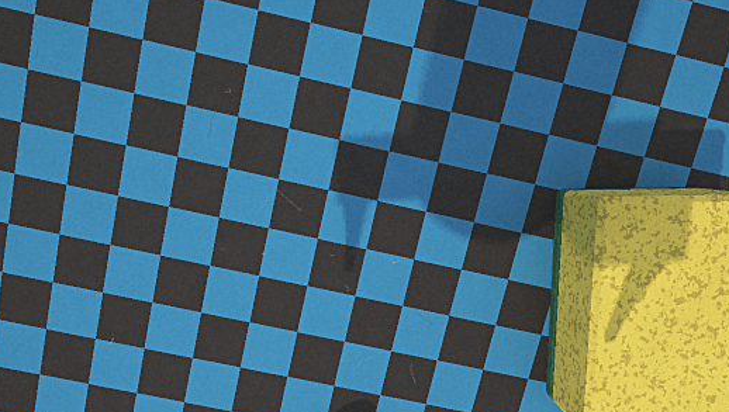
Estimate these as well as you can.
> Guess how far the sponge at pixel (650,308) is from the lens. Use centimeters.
19.2 centimeters
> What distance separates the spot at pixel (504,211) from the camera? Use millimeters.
222 millimeters
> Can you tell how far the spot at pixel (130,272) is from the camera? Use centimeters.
21.4 centimeters
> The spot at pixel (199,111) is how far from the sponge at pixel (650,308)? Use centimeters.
17.7 centimeters
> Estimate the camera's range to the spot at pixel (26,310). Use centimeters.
21.3 centimeters
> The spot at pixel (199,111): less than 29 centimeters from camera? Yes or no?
Yes
